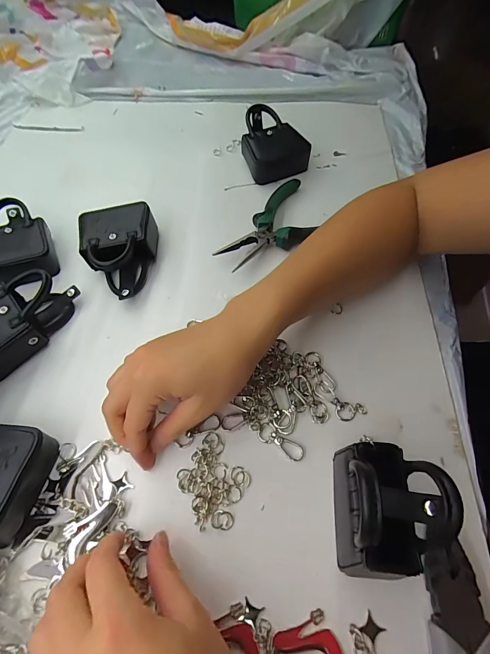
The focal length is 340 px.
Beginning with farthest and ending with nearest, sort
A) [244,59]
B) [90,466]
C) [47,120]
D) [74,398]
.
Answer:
[244,59] > [47,120] > [74,398] > [90,466]

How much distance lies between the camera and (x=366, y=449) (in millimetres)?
213

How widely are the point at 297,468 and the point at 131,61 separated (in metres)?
0.817

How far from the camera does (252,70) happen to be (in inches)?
24.39

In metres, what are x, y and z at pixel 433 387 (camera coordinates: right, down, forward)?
(0.163, 0.052, 0.296)

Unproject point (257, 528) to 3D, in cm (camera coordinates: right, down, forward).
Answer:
(0.9, 14.6, 24.8)

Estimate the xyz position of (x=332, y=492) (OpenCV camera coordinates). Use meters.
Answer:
(0.066, 0.124, 0.258)

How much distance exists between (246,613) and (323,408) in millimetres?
149

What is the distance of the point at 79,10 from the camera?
71.0 centimetres

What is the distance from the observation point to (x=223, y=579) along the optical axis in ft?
0.761

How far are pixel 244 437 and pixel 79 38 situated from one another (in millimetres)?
746

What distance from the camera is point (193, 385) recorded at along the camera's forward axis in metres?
0.236

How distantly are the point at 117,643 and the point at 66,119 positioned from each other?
2.093ft

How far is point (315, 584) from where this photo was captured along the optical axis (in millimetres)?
230

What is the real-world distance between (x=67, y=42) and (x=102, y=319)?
1.947ft

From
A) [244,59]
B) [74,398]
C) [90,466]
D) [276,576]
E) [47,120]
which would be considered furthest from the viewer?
[244,59]

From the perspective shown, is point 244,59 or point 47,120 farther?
point 244,59

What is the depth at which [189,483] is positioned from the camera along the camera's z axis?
26.0cm

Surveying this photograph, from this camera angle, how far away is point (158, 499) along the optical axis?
25.9 centimetres

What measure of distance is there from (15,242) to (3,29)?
58.4cm

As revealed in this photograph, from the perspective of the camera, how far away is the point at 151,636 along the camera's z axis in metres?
0.158

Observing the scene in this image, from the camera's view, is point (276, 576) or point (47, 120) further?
point (47, 120)
